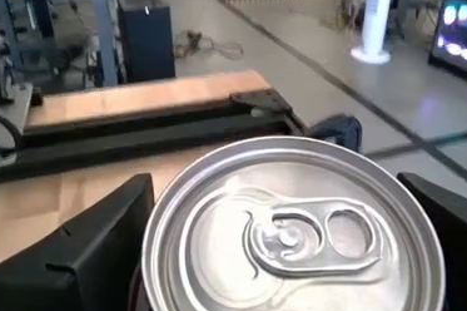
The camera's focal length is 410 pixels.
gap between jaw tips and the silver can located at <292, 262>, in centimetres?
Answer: 4.0
